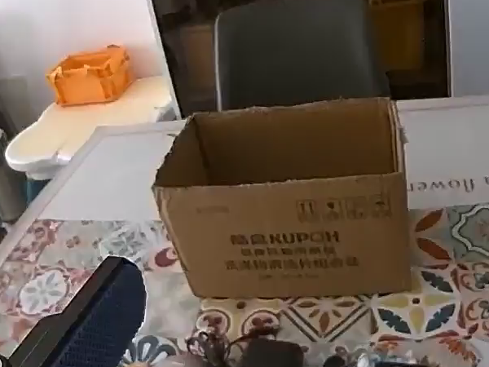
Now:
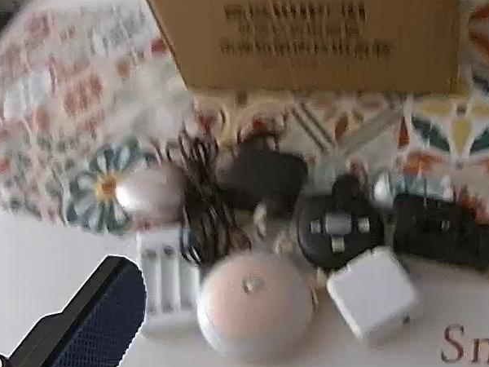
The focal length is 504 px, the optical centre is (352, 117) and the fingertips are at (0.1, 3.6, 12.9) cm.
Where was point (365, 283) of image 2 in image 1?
out of view
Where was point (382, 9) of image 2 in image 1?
[351, 234]
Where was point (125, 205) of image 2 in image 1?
out of view
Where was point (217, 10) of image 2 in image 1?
[224, 237]
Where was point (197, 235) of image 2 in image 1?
out of view
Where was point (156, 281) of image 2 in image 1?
out of view
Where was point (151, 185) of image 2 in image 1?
out of view
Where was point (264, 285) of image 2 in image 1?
out of view
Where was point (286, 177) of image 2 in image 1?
[288, 361]
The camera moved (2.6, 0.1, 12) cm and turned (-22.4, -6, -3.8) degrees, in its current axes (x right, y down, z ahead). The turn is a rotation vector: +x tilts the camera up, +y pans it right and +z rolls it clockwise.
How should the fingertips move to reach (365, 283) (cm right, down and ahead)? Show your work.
In image 1: out of view, so can't triangulate
Depth ≈ 27.1 cm
Right of the camera ≈ 0.7 cm
Down from the camera ≈ 9.3 cm
From the fingertips = (right, down, depth) − fingertips = (0.7, 9.3, 27.1) − (0.1, 3.6, 12.9) = (0.6, 5.7, 14.2) cm
If I closed now, would that point be between the fingertips? no
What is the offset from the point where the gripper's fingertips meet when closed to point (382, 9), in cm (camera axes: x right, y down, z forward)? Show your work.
In image 1: (351, 234)
Lens distortion: too large to triangulate
Depth ≈ 32.6 cm
Right of the camera = (x − centre x) × depth / focal length = (382 − 352) × 32.6 / 504 = 1.9 cm
Down from the camera = (y − centre y) × depth / focal length = (9 − 117) × 32.6 / 504 = -7.0 cm
From the fingertips = (right, down, depth) − fingertips = (1.9, -7.0, 32.6) − (0.1, 3.6, 12.9) = (1.8, -10.6, 19.7) cm
If I closed now, would that point be between the fingertips? no
